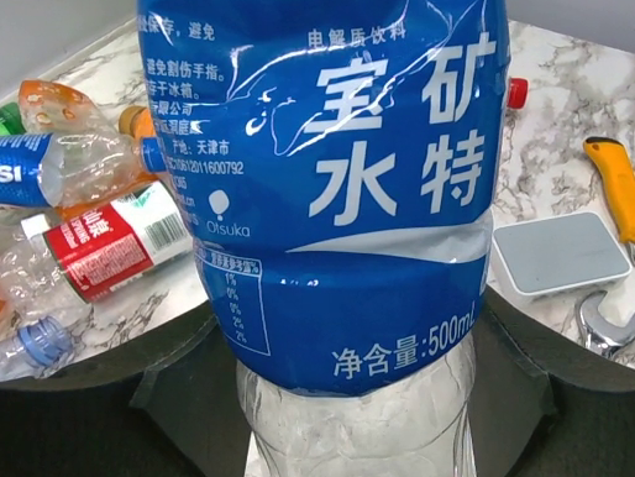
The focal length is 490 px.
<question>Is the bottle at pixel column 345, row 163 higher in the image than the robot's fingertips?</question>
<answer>yes</answer>
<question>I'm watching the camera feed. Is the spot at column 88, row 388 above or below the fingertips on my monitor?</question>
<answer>below</answer>
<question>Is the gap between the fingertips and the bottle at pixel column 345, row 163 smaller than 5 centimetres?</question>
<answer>no</answer>
